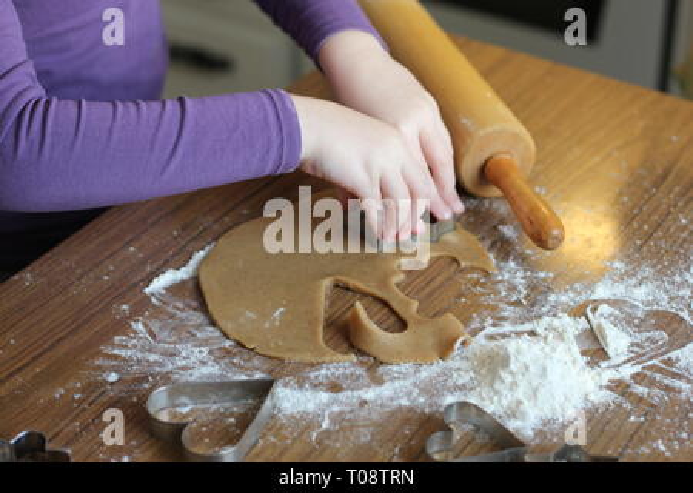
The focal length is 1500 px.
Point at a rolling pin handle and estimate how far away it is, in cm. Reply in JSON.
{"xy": [525, 202], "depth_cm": 114.1}
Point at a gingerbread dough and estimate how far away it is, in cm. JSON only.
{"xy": [301, 288], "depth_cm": 111.4}
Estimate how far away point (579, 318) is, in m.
1.09
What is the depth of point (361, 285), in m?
1.12
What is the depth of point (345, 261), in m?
1.14
